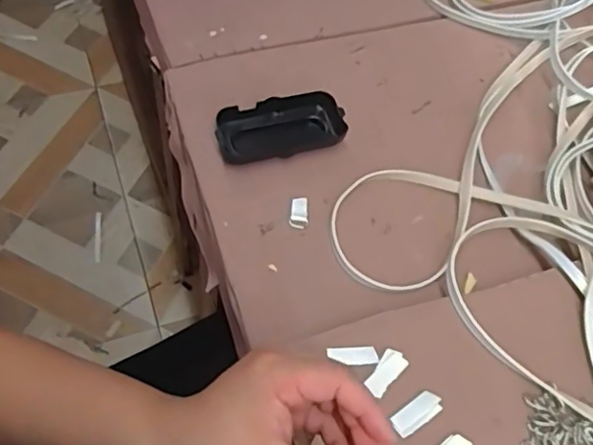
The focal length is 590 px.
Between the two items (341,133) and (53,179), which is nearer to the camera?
(341,133)

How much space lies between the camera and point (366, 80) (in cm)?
57.9

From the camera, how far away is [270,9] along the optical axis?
602mm

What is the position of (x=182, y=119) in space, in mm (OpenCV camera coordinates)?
(-104, -94, 542)

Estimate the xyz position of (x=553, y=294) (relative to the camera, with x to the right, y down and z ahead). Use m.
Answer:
(0.203, 0.057, 0.468)

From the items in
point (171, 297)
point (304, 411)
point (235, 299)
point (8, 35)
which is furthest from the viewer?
point (8, 35)

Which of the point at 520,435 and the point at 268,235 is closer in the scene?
the point at 520,435

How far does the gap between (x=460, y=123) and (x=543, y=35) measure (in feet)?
0.508

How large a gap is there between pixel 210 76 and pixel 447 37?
253mm

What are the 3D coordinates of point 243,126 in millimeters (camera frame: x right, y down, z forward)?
(-47, -86, 526)

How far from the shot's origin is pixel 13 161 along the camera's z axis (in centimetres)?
123.2

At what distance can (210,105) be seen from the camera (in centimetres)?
54.8

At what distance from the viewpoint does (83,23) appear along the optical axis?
1.392 metres

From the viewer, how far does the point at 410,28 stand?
621 millimetres

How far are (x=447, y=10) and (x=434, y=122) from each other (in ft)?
0.509

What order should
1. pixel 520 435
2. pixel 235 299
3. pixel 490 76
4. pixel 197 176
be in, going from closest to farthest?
pixel 520 435 → pixel 235 299 → pixel 197 176 → pixel 490 76

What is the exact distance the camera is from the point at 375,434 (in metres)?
0.306

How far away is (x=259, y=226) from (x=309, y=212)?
4.5 cm

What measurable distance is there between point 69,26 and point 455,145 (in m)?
1.155

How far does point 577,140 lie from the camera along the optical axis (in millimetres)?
545

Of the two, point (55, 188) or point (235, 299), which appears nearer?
point (235, 299)

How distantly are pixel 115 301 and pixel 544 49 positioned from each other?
86.7 cm

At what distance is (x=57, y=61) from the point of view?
1361 millimetres
